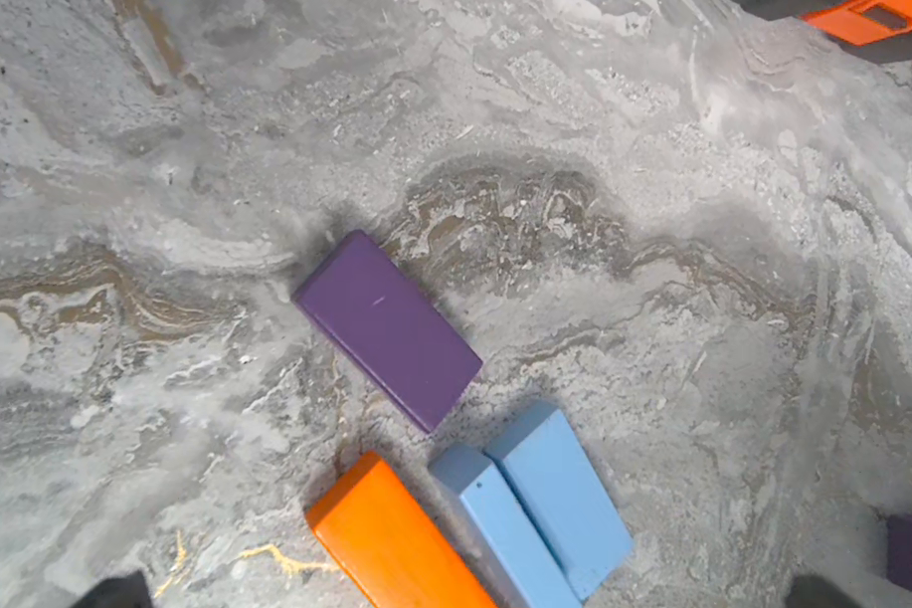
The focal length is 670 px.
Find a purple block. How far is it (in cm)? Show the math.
Pixel: (358, 300)
Edges: (323, 261), (459, 397)
Size in pixels = sqrt((459 - 323)^2 + (397 - 261)^2) = 192 px
Real size ≈ 6.0 cm
Depth = focal length * real size / size in pixels = 670 * 6.0 / 192 = 20.9 cm
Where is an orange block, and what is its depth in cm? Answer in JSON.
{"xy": [385, 543], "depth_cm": 20.7}
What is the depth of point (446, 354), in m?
0.218
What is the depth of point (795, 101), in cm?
31.2
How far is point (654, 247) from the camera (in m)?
0.274
